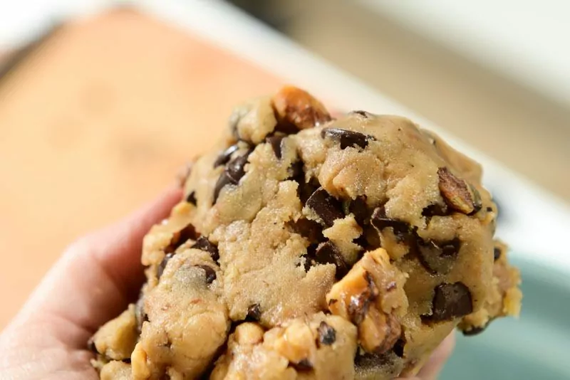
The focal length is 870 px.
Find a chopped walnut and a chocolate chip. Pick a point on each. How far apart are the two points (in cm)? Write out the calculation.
Chopped walnut: at (371, 301), depth: about 15.2 cm
Chocolate chip: at (347, 137), depth: about 16.5 cm
Difference in the image plane: about 3.0 cm
Depth difference = 16.5 - 15.2 = 1.3 cm
Total distance = sqrt(difference in the image plane^2 + depth difference^2) = sqrt(3.0^2 + 1.3^2) = 3.3 cm
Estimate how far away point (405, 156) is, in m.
0.165
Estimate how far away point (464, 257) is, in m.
0.162
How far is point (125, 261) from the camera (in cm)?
22.3
